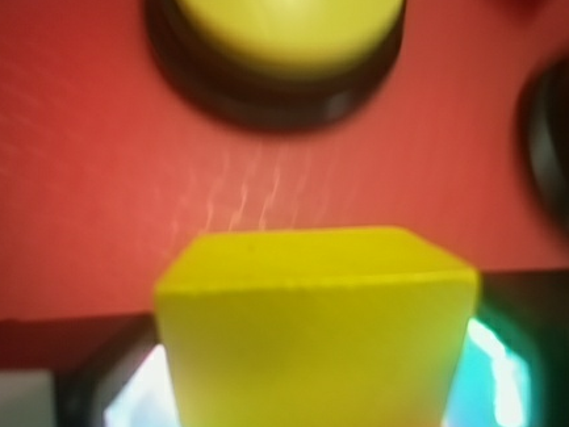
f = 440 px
Order the spot at pixel (346, 116) and the spot at pixel (377, 11) by distance to the camera: which is closest? Format: JSON
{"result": "spot at pixel (377, 11)"}
Estimate how far from the lens the spot at pixel (121, 137) is. (in meters) Format: JSON
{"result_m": 0.136}
What is the Euclidean distance between the spot at pixel (57, 54) and the spot at pixel (436, 155)? (in meters) Format: JSON
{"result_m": 0.133}
Give me the range from the camera to the spot at pixel (57, 54). (in meters) Format: JSON
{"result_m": 0.136}
Do you think the spot at pixel (133, 289) or the spot at pixel (436, 155) is closer to the camera? Format: JSON
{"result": "spot at pixel (133, 289)"}
